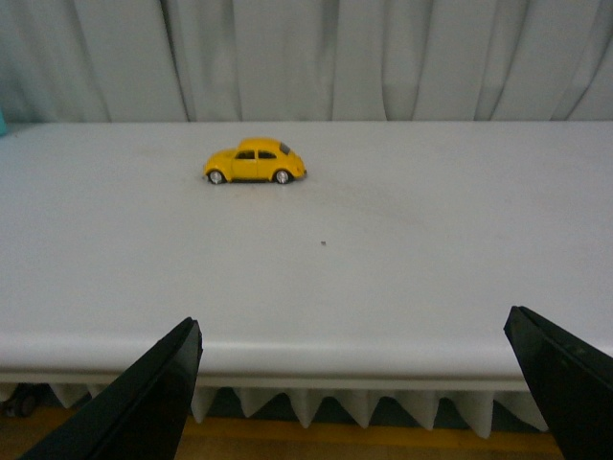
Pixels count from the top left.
Q1. What's the depth to the surface at column 419, row 370?
A1. 27.0 centimeters

Q2. Do you think the surface at column 420, row 333 or the surface at column 311, row 32 is closer to the camera?
A2. The surface at column 420, row 333

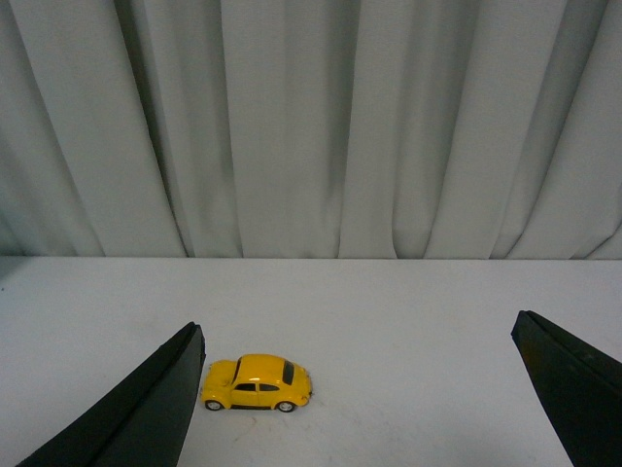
Q3. What's the depth to the surface at column 226, row 318?
A3. 49.5 centimeters

Q4. Do you think the surface at column 282, row 98 or the surface at column 136, row 228 is closer to the camera?
A4. The surface at column 282, row 98

